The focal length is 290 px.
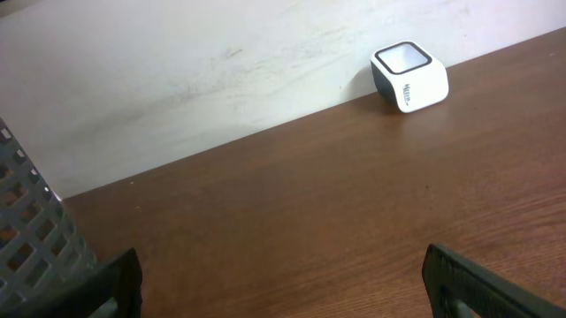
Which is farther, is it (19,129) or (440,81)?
(19,129)

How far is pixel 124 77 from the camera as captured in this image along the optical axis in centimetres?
56.7

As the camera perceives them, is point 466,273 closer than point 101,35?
Yes

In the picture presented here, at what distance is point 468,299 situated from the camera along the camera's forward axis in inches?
2.90

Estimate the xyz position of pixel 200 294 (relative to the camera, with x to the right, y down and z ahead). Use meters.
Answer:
(-0.090, 0.145, 0.306)

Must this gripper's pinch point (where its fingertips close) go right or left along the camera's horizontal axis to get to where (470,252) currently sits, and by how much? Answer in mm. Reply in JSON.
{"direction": "right", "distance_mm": 164}

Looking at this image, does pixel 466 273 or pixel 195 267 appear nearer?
pixel 466 273

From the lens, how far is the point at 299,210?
36.7 centimetres

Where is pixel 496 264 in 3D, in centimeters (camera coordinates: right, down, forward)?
(17.4, 8.6, 23.2)

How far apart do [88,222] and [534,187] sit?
0.671 meters

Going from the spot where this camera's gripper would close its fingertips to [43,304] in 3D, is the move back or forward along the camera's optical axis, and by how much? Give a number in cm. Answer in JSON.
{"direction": "back", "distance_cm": 3.5}

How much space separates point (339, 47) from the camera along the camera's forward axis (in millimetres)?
561

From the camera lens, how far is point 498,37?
0.569m

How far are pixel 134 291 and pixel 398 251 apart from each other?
24.2 centimetres

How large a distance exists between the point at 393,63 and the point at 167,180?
478 mm

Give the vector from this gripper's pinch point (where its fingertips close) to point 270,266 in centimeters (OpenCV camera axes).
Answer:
(-1.4, 8.1, 21.2)

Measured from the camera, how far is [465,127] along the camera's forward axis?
395mm

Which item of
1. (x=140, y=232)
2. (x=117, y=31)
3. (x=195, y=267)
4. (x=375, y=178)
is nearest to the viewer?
(x=195, y=267)

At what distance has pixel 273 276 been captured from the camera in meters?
0.295

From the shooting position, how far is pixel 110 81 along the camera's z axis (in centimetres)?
57.0

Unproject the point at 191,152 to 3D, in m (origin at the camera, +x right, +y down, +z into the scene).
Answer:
(-0.210, -0.016, 0.651)

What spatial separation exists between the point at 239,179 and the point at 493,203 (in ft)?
1.133

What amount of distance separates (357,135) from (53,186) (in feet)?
2.317

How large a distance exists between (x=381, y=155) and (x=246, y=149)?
267mm

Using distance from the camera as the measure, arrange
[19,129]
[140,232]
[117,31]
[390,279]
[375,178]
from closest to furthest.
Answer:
1. [390,279]
2. [375,178]
3. [140,232]
4. [117,31]
5. [19,129]

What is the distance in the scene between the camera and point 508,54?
0.537 meters

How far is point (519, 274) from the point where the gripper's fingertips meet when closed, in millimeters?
229
